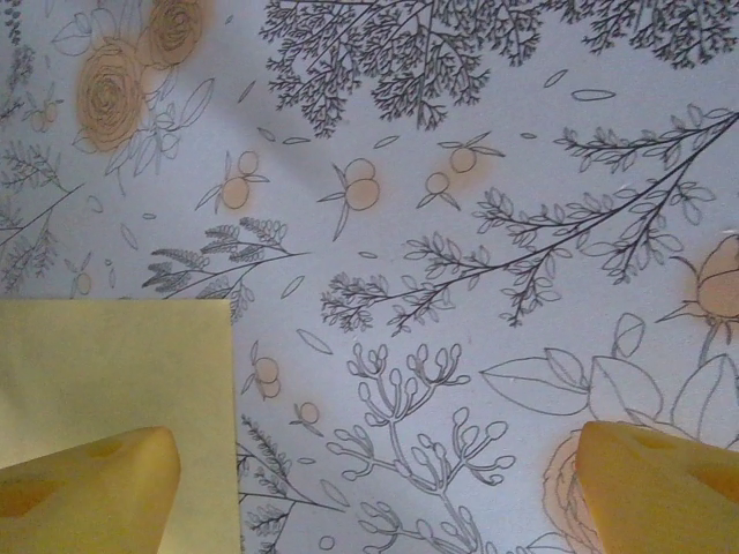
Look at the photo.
Query: How far forward until the jaws are level with the paper near column 94, row 369?
(A) 39.1 centimetres
(B) 14.2 centimetres
(C) 8.6 centimetres
(D) 23.6 centimetres
Result: (C)
Query: Figure out whether the paper near column 94, row 369 lies left or right of the hand.
(A) left
(B) right
Result: (A)
